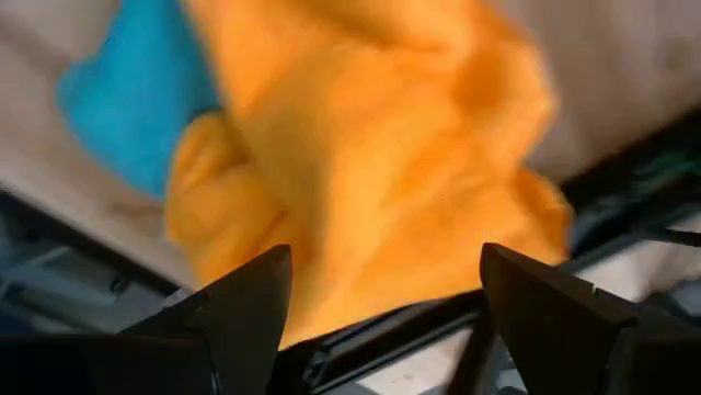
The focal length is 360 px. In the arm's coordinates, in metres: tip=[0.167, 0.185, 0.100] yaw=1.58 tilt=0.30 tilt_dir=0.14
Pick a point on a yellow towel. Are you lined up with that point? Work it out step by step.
Yellow towel: at (352, 165)
Where the gripper would land: (376, 168)
Offset right in the image ≈ -0.011 m
Offset up in the image ≈ 0.004 m
Image right, in the arm's axes = (cos(yaw), sin(yaw)) = (cos(1.58), sin(1.58)) = (-0.009, 1.000)
Image up, in the arm's axes = (-sin(yaw), cos(yaw)) = (-1.000, -0.009)
Move = offset right * image right + offset up * image up = -0.011 * (-0.009, 1.000) + 0.004 * (-1.000, -0.009) = (-0.004, -0.011) m
Goal = tip + move = (0.167, 0.185) + (-0.004, -0.011) = (0.163, 0.174) m
Distance to move = sqrt((-0.004)^2 + (-0.011)^2) = 0.012 m
Lined up (within 0.02 m)? 0.012 < 0.02, so yes
